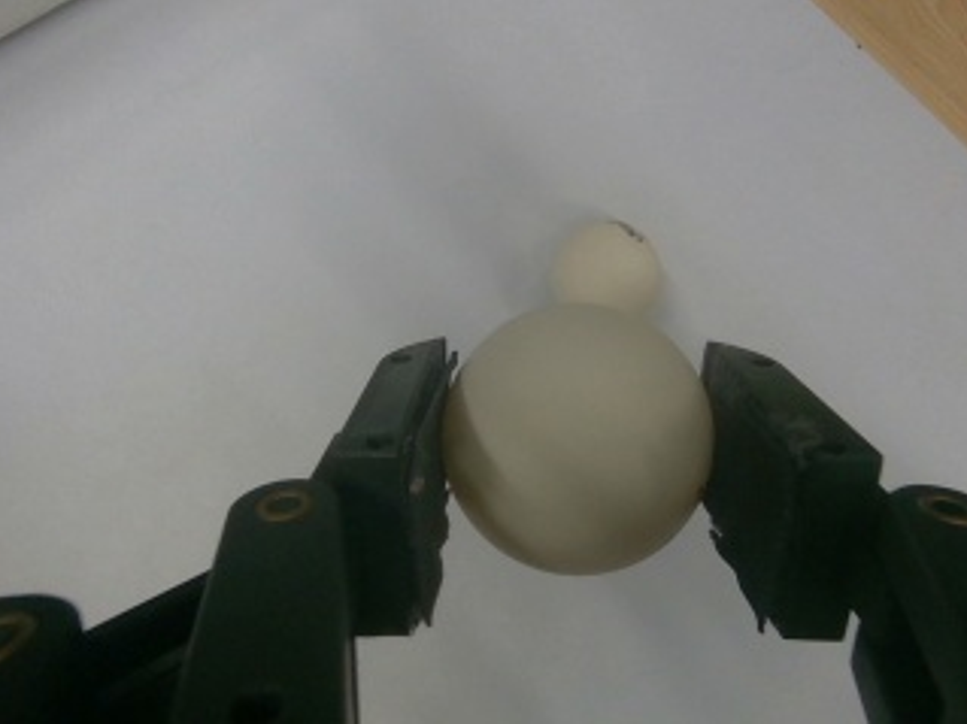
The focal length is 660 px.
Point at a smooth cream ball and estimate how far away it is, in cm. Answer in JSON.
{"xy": [580, 440], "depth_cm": 8.7}
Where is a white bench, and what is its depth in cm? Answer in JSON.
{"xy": [171, 271], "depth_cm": 24.2}
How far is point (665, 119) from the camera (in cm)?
28.2
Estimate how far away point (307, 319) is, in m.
0.244
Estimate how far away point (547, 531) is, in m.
0.087
